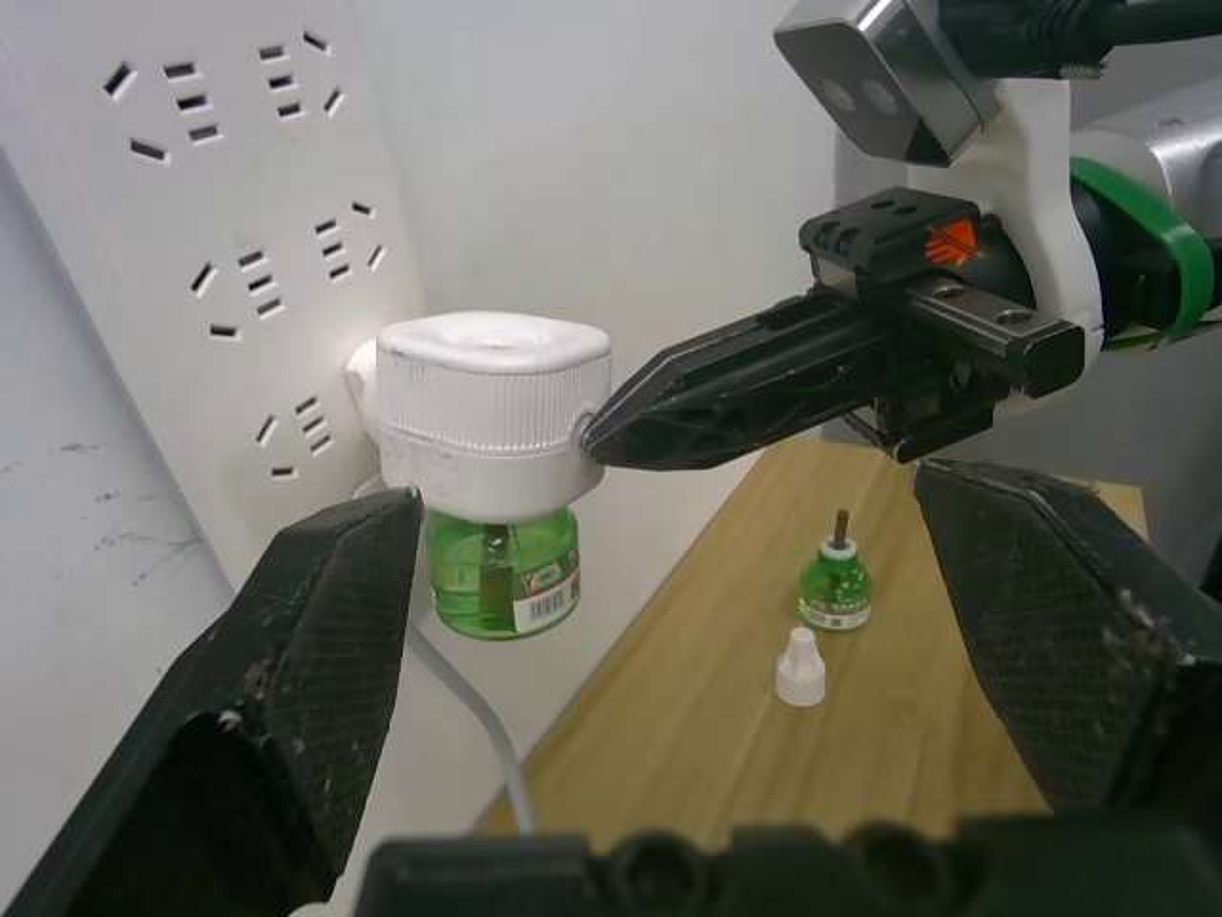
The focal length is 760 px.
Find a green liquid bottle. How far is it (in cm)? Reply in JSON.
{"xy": [497, 568], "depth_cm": 17.6}
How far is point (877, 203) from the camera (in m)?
0.188
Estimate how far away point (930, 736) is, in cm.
38.3
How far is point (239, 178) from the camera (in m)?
0.172
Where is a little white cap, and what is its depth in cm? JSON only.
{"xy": [802, 669], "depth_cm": 40.1}
